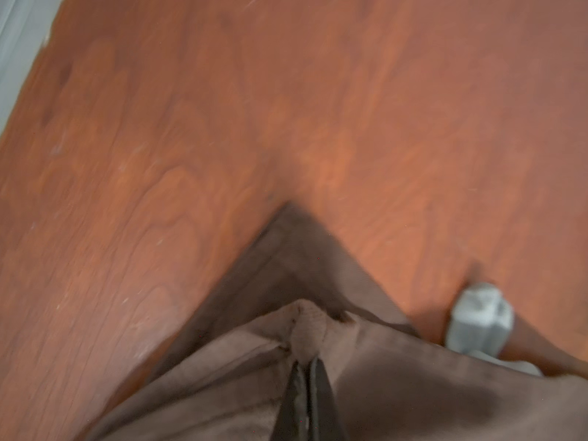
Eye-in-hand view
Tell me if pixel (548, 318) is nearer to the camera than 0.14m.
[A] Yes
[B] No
[B] No
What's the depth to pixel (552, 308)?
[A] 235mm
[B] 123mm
[A] 235mm
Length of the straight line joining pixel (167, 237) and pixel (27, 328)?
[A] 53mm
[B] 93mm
[B] 93mm
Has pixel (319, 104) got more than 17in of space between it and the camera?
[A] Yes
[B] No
[B] No
